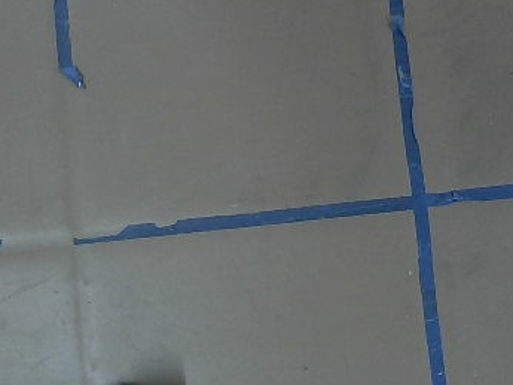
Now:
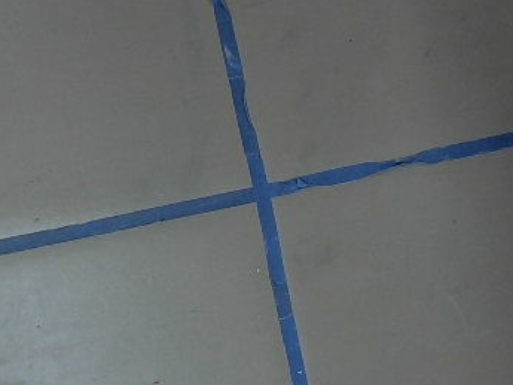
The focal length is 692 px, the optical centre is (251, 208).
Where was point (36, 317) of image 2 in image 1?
[202, 294]
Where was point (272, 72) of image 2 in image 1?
[439, 94]
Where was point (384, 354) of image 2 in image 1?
out of view
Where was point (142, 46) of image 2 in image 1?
[325, 62]
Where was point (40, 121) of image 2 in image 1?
[228, 118]
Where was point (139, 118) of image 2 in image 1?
[315, 124]
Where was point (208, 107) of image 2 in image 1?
[379, 121]
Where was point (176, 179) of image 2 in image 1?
[343, 181]
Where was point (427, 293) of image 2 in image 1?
out of view
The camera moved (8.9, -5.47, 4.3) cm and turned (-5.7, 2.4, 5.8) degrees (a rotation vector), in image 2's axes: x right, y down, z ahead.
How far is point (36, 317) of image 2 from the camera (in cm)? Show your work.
Same point in image 1: (202, 294)
Lens distortion: small
With the camera's turn undone = (202, 294) rotated by (5.7, -2.4, -5.8) degrees = (179, 231)
Disparity in x = 179 − 36 = 143 px
Pixels from centre = 179 − 251 = -72 px
Depth = (focal length × move right − pixels from centre × move ahead) ÷ disparity = (692 × 8.9 − (-72) × 4.3) ÷ 143 = (6158.8 − (-309.6)) ÷ 143 = 6468.4 ÷ 143 = 45.2 cm
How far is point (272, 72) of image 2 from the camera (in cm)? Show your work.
Same point in image 1: (439, 94)
Lens distortion: small
With the camera's turn undone = (439, 94) rotated by (5.7, -2.4, -5.8) degrees = (396, 6)
Disparity in x = 396 − 272 = 124 px
Pixels from centre = 396 − 251 = 145 px
Depth = (focal length × move right − pixels from centre × move ahead) ÷ disparity = (692 × 8.9 − 145 × 4.3) ÷ 124 = (6158.8 − 623.5) ÷ 124 = 5535.3 ÷ 124 = 44.6 cm
